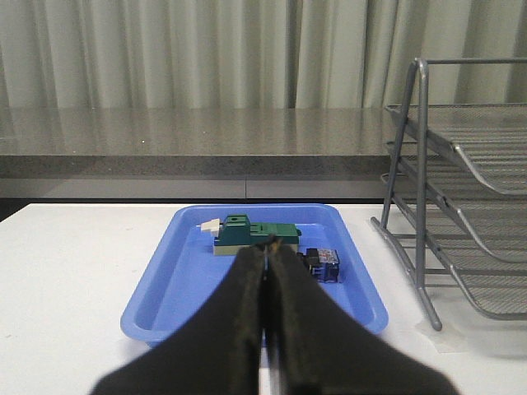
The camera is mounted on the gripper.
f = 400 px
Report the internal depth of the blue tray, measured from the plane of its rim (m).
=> 0.031
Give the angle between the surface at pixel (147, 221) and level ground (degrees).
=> 0
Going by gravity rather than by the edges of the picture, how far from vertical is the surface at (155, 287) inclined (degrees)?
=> 28
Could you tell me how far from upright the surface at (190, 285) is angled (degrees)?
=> 87
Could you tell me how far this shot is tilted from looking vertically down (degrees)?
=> 69
